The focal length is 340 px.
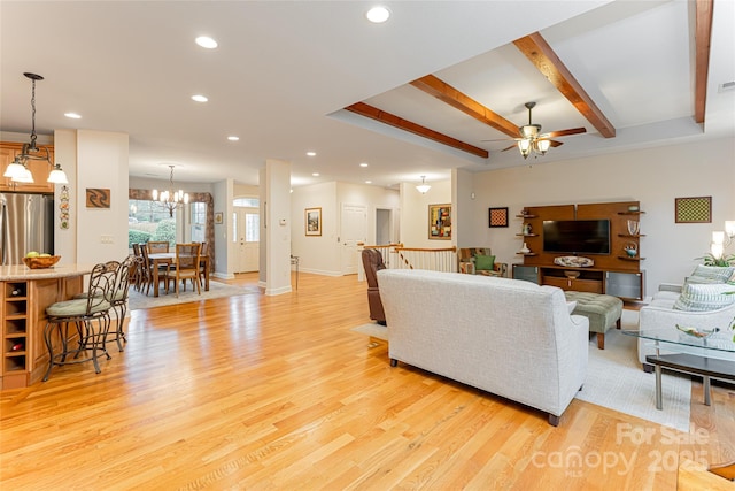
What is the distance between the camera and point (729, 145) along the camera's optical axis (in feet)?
16.6

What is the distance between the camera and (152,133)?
4949 mm

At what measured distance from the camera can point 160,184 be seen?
9109 mm

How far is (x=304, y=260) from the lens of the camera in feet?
34.2

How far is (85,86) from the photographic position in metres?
3.37

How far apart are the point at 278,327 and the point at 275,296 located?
7.07 feet

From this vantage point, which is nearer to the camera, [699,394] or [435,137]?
[699,394]

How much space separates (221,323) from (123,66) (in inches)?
122

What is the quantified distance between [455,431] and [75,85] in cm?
454

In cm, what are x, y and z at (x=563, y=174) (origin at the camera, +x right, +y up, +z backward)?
(380, 138, -662)

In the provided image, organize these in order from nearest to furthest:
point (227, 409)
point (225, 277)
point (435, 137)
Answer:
point (227, 409) < point (435, 137) < point (225, 277)

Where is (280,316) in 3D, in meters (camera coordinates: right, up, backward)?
(-1.27, -1.04, -5.00)

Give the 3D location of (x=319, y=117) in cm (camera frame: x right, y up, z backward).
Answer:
(-60, 161, -431)

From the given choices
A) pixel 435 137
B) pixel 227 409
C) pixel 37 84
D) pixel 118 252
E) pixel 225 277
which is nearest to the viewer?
pixel 227 409

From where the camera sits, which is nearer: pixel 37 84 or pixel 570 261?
pixel 37 84

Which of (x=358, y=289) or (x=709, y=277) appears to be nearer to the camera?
(x=709, y=277)

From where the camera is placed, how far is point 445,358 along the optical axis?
8.84ft

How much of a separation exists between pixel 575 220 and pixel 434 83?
445 centimetres

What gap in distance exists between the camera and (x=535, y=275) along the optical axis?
269 inches

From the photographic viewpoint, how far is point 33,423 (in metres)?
2.21

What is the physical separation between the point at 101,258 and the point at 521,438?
546 cm

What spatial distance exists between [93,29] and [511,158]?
6.49 meters

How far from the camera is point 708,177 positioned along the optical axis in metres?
5.24
